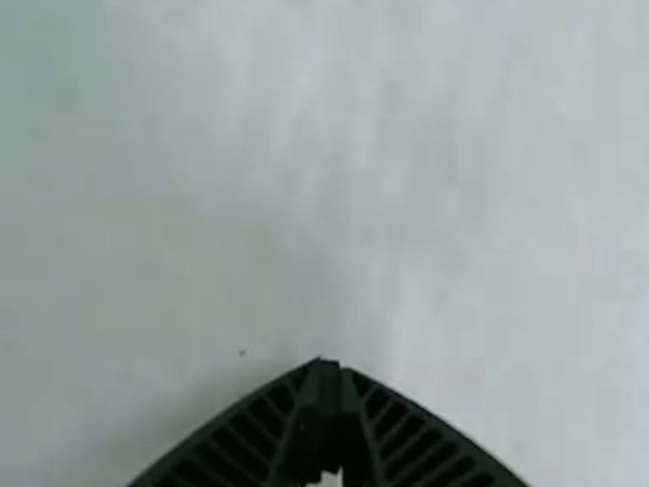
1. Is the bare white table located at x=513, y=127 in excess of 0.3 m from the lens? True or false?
false
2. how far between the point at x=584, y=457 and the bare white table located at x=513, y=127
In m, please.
~0.057 m
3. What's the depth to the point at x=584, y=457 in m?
~0.124 m
